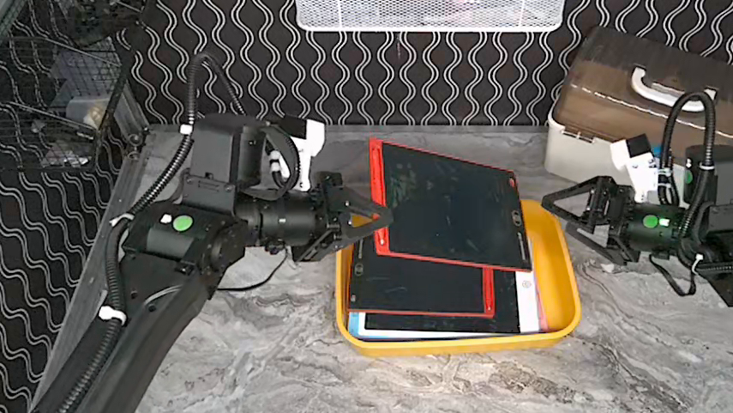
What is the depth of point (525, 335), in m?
0.927
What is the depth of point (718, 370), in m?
0.927
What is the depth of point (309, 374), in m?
0.922
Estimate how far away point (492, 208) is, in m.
0.811
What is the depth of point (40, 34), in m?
0.961
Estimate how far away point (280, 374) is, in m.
0.925
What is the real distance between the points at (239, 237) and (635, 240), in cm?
44.2
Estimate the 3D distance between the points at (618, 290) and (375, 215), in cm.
50.6
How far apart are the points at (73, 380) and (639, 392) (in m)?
0.744
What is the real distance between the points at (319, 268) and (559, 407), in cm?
42.0
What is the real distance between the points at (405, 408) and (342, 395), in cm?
9.2
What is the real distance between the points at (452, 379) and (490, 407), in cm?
6.6
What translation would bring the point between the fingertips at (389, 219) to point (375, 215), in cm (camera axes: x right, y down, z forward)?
-1.5, -0.5, -0.4
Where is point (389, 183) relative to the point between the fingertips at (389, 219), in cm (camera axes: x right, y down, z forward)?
-0.1, -4.0, 2.7
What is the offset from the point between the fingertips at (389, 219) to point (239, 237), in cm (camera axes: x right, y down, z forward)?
-12.9, 1.1, -14.3
